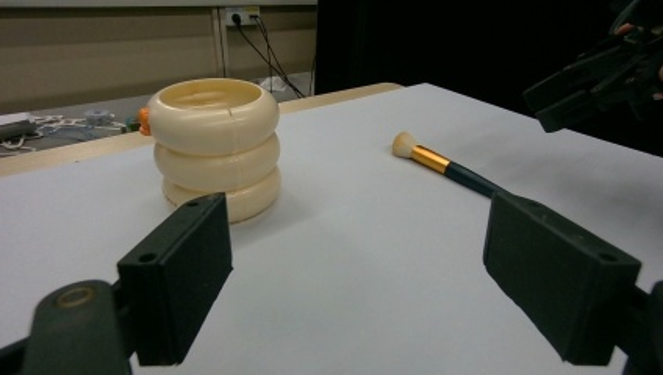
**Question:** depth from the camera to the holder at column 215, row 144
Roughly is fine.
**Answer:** Approx. 9 inches.

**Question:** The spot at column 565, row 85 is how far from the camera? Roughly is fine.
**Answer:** Approx. 13 inches.

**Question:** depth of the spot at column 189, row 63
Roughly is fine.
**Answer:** Approx. 55 inches.

